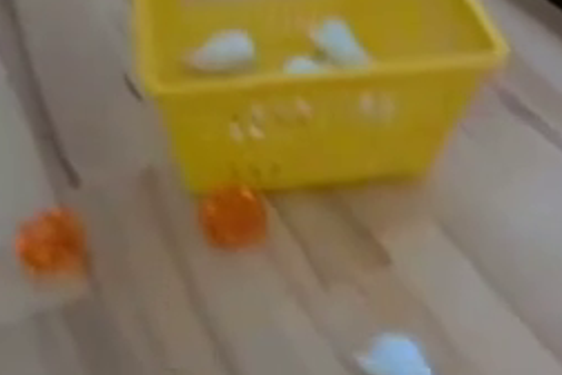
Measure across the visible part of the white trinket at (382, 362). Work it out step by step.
Actual size ≈ 1.9 cm
Endpoints: (358, 364), (427, 360)
Size in pixels = √((427 − 358)² + (364 − 360)²) = 69 px
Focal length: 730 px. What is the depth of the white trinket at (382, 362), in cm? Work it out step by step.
Distance from the camera = focal length × actual size / size in pixels = 730 × 1.9 / 69 = 20.1 cm
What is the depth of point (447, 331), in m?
0.22
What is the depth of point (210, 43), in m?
0.30
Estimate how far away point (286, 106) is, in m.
0.23
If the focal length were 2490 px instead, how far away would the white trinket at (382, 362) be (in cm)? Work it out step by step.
Distance from the camera = focal length × actual size / size in pixels = 2490 × 1.9 / 69 = 68.6 cm
